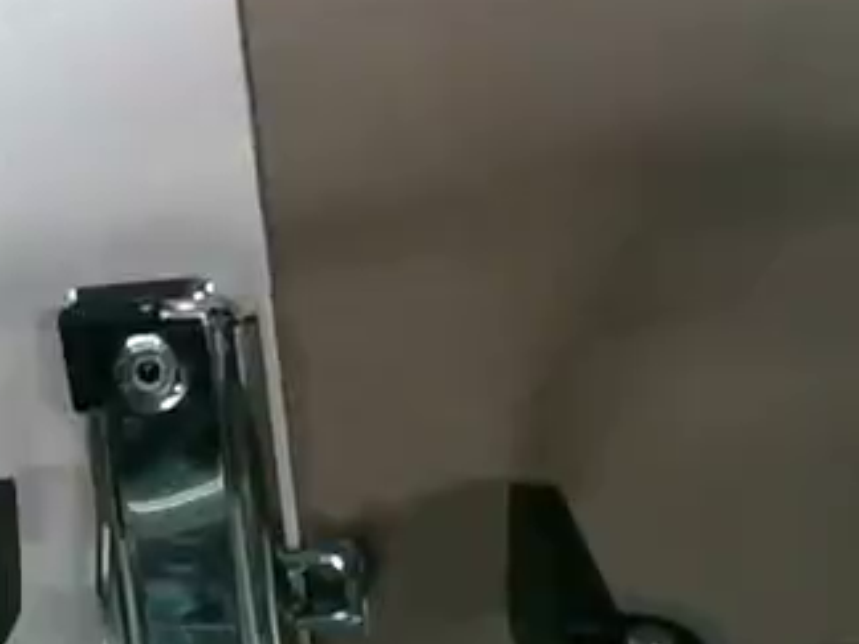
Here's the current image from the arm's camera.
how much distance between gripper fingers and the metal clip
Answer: 1.5 cm
